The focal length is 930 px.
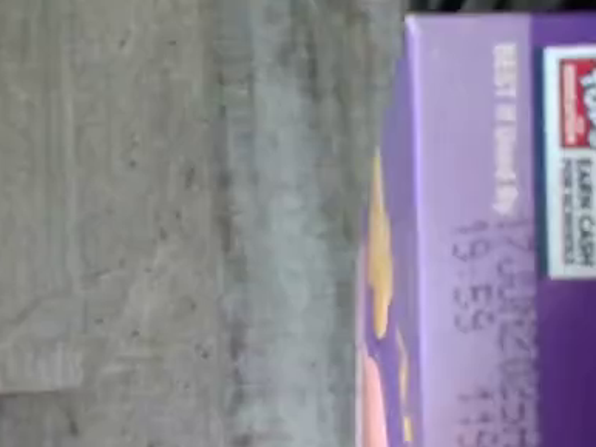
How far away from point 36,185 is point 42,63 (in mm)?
52

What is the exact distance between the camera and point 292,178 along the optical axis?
1.303 feet

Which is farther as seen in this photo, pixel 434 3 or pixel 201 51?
pixel 201 51

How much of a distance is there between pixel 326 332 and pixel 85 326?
0.101 metres

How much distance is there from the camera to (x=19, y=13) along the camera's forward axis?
1.320ft

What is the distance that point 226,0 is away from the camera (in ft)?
1.327

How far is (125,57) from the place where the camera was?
1.316 feet

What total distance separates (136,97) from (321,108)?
7.9 cm

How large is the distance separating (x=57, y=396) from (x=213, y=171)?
0.374 ft

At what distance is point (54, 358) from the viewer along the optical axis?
1.270 feet

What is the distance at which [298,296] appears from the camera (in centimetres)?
39.2

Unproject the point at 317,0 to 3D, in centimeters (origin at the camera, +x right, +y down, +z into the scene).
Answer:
(0.8, -9.5, 40.5)

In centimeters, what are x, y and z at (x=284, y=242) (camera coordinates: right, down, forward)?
(-0.6, 0.8, 39.4)

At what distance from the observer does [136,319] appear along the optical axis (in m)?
0.389

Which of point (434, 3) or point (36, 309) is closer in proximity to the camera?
point (434, 3)

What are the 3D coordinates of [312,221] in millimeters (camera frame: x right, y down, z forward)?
(6, -1, 395)

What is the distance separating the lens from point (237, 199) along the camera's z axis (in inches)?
15.57

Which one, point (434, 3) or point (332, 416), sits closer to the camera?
point (434, 3)

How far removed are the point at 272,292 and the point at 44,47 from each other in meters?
0.141

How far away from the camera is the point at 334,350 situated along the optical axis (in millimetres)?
390

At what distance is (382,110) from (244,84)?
6.0 cm
